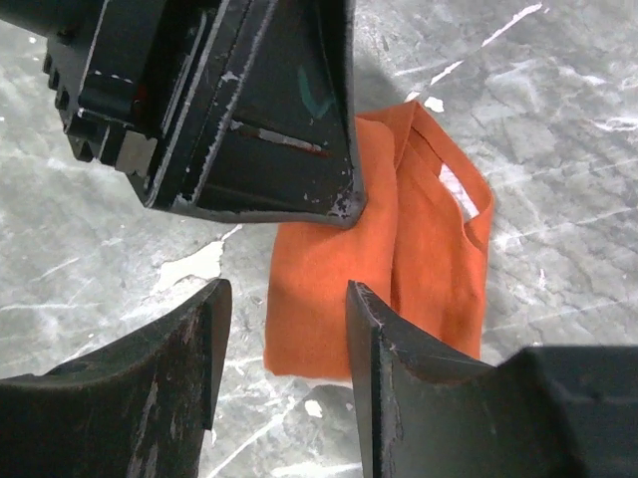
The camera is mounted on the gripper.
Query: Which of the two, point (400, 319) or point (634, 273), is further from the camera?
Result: Point (634, 273)
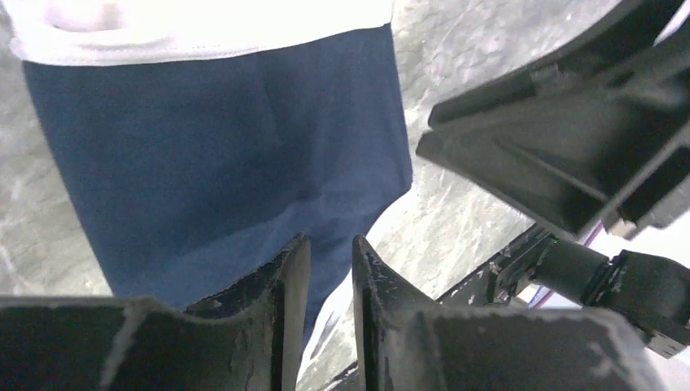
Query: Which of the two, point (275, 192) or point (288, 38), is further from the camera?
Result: Point (275, 192)
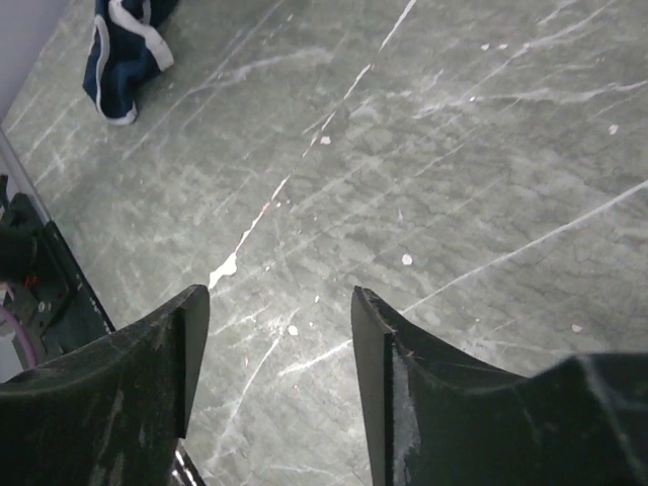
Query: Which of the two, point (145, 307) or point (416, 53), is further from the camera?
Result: Point (145, 307)
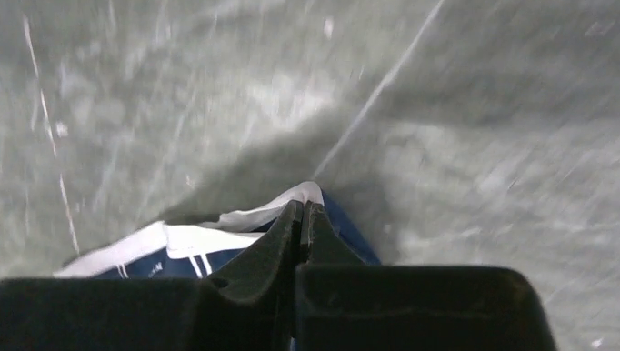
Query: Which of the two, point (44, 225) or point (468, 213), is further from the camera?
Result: Point (44, 225)
